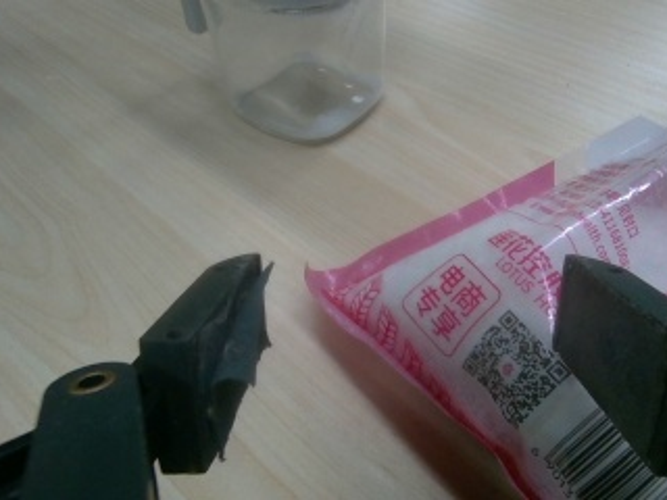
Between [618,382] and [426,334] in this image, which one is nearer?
[618,382]

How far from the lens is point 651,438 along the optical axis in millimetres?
64

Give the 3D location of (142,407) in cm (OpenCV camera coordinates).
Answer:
(-2.5, 2.1, 6.2)

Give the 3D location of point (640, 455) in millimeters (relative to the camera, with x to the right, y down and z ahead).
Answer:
(48, 32, 66)

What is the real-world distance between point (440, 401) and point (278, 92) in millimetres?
161

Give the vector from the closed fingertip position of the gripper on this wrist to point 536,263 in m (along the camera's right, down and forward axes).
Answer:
(0.037, -0.005, 0.007)

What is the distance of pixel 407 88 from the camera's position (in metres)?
0.26

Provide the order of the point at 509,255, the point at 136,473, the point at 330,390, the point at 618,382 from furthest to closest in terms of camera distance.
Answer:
the point at 330,390 > the point at 509,255 > the point at 618,382 > the point at 136,473

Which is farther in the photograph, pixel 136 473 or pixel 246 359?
pixel 246 359

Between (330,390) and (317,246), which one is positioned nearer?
(330,390)

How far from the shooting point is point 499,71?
0.26 m

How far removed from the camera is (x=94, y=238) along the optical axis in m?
0.20

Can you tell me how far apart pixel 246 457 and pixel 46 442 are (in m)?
0.10

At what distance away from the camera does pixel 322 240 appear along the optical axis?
0.19m

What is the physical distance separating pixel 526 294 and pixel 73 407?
0.10m

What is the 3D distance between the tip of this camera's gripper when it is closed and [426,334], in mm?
28

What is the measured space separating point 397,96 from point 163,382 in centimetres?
22.1

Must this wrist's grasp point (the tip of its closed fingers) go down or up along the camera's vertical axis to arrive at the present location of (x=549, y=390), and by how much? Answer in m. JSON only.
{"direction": "down", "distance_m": 0.024}

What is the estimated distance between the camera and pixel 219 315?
76 mm

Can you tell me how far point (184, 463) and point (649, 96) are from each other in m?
0.29

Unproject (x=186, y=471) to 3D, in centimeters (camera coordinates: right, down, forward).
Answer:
(-2.2, 3.4, 7.1)

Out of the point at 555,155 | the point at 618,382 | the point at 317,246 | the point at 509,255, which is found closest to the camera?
the point at 618,382

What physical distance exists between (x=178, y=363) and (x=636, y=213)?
0.12 m

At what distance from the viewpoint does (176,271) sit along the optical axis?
0.613 ft

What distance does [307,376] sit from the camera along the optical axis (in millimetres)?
156

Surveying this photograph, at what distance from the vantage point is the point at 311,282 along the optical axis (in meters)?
0.17

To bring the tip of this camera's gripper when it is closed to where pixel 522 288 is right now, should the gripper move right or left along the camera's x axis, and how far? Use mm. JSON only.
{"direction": "right", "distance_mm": 32}
